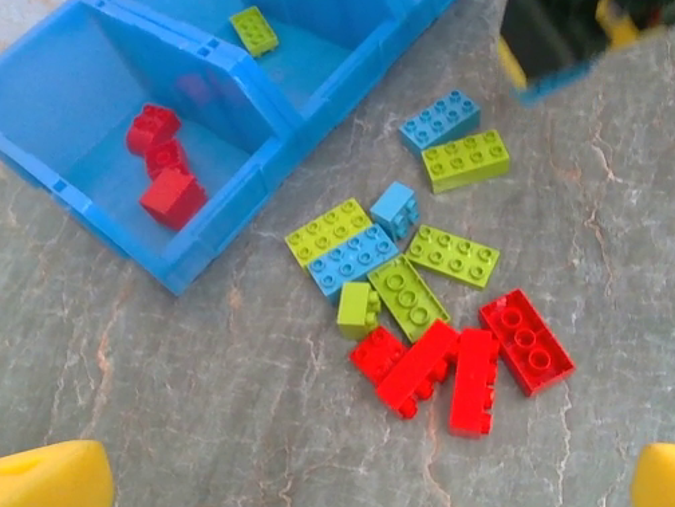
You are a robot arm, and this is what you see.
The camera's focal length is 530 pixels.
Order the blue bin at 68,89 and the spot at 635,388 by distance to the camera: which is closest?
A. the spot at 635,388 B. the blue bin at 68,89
A

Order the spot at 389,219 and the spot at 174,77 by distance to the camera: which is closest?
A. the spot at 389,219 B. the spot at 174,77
A

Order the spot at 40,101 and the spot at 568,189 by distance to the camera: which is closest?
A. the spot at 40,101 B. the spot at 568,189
B

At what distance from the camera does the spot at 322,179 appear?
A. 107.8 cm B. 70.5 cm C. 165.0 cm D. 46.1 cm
D

